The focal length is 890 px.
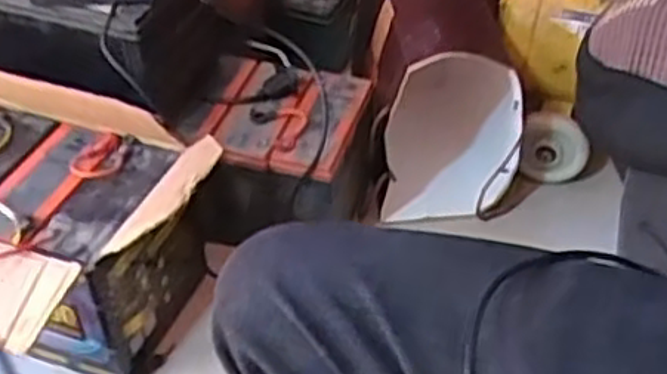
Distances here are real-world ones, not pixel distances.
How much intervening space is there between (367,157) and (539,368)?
747 mm

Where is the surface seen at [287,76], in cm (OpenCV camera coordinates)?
(-5.4, -13.5, 109.9)

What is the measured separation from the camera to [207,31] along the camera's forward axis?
1.140 m

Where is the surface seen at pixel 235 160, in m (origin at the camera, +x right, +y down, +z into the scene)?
(-0.111, -0.030, 1.046)

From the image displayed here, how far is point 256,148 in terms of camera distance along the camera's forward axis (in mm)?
1043

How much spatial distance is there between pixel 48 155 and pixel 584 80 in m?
0.584

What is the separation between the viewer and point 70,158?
3.245ft

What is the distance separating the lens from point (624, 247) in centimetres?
101.0

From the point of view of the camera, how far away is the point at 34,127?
3.370 feet

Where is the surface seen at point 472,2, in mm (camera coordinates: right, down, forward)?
(176, -231, 1112)

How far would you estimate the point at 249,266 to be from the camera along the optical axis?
21.60 inches

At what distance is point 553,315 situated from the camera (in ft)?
1.520

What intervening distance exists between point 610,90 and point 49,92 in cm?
58.1

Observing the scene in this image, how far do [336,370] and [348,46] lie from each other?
0.920 m

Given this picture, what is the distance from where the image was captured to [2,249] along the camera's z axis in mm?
886

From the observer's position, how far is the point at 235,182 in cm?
107.8

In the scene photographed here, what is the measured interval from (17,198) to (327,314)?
0.552 metres
